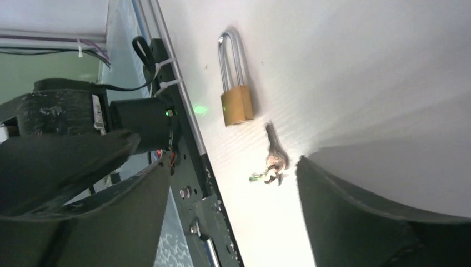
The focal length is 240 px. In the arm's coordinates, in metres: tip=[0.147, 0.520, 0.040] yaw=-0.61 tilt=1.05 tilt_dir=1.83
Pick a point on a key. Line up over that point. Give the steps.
Key: at (273, 159)
Where the gripper would land: (272, 150)
Offset right in the picture ≈ 0.004 m
Offset up in the picture ≈ -0.006 m
Picture right, in the arm's axes = (cos(yaw), sin(yaw)) = (cos(-0.61), sin(-0.61)) = (0.820, -0.573)
Picture up, in the arm's axes = (-sin(yaw), cos(yaw)) = (0.573, 0.820)
Move = offset right × picture right + offset up × picture up = 0.004 × (0.820, -0.573) + (-0.006) × (0.573, 0.820) = (0.000, -0.007) m
Goal = tip + move = (0.147, 0.520) + (0.000, -0.007) = (0.147, 0.513) m
Distance to move = √(0.000² + (-0.007)²) = 0.007 m
Lined up already (within 0.02 m)? 0.007 < 0.02, so yes
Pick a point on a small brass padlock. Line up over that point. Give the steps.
Small brass padlock: at (235, 96)
Where the gripper would land: (272, 150)
Offset right in the picture ≈ -0.029 m
Offset up in the picture ≈ 0.035 m
Picture right, in the arm's axes = (cos(yaw), sin(yaw)) = (cos(-0.61), sin(-0.61)) = (0.820, -0.573)
Picture up, in the arm's axes = (-sin(yaw), cos(yaw)) = (0.573, 0.820)
Move = offset right × picture right + offset up × picture up = -0.029 × (0.820, -0.573) + 0.035 × (0.573, 0.820) = (-0.004, 0.045) m
Goal = tip + move = (0.147, 0.520) + (-0.004, 0.045) = (0.143, 0.565) m
Distance to move = √((-0.004)² + 0.045²) = 0.045 m
Lined up already (within 0.02 m)? 0.045 ≥ 0.02, so no
